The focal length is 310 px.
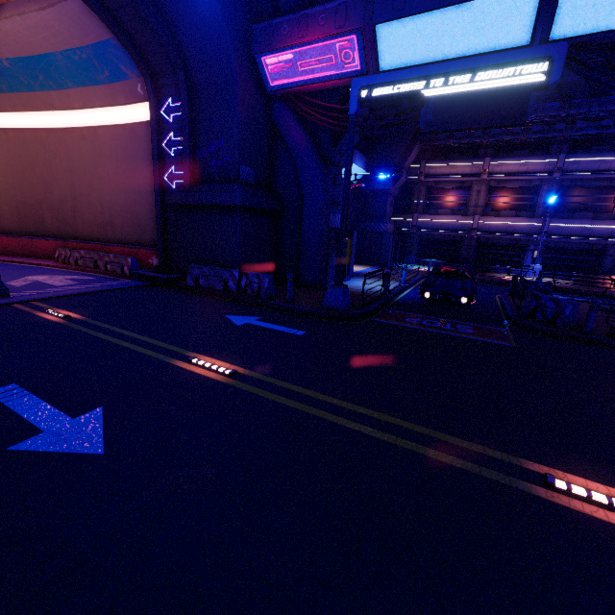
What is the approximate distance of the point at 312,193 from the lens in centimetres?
1388

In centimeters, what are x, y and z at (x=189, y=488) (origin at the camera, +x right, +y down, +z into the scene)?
(-131, 202, 342)

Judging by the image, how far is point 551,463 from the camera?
4156 mm

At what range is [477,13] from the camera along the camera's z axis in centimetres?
909

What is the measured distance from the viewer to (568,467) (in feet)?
13.5

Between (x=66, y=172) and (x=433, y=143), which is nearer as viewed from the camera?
(x=66, y=172)

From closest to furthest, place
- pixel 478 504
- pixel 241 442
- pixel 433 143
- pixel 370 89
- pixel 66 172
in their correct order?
pixel 478 504
pixel 241 442
pixel 370 89
pixel 66 172
pixel 433 143

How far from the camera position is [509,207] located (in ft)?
86.3

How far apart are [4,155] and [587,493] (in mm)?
29101

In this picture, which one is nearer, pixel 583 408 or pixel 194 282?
pixel 583 408

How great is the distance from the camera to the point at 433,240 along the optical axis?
97.1 feet

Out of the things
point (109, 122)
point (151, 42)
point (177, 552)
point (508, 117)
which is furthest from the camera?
point (109, 122)

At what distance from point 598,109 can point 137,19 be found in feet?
75.8

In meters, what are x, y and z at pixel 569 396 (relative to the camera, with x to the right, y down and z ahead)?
(5.15, 1.75, 6.05)

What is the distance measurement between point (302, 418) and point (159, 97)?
1630cm

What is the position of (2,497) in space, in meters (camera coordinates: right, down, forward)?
(-3.16, 1.96, 3.18)

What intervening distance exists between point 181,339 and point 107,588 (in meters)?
5.72

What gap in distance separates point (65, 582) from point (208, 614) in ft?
3.96

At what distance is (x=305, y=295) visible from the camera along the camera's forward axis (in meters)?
12.9

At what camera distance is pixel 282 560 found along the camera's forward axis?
2.74 m

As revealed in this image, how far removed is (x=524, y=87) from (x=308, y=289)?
9.65 meters

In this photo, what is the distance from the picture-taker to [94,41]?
13.7 metres

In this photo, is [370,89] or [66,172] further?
[66,172]
